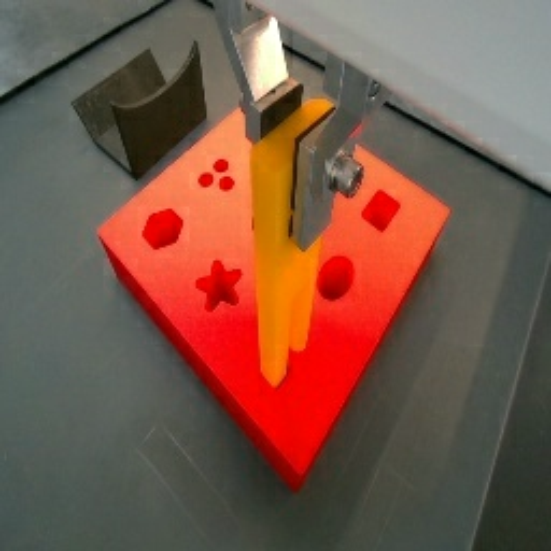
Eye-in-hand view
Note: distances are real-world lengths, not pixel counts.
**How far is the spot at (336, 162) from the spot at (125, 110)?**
Estimated: 30.6 centimeters.

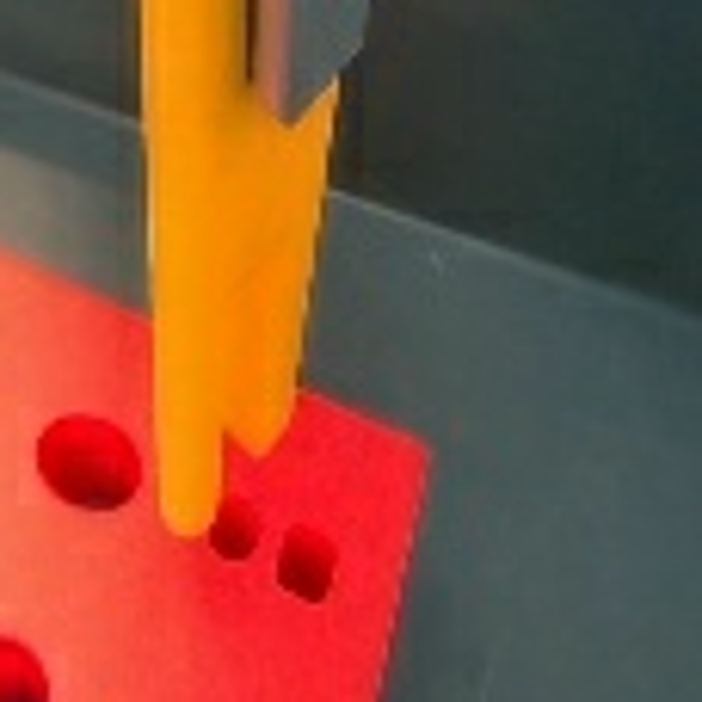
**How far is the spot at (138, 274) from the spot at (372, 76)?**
Estimated: 12.2 centimeters.

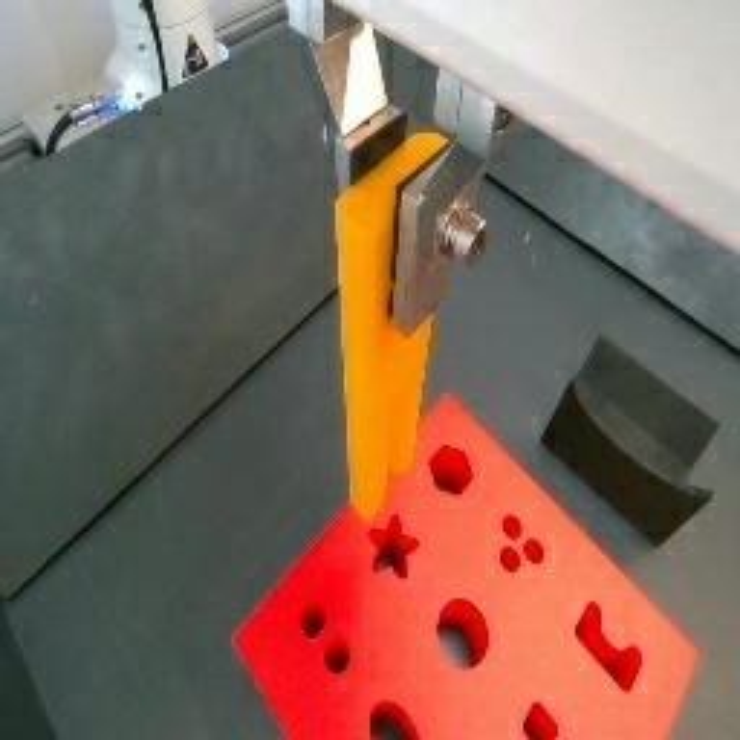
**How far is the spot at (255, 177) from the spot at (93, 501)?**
Estimated: 26.9 centimeters.

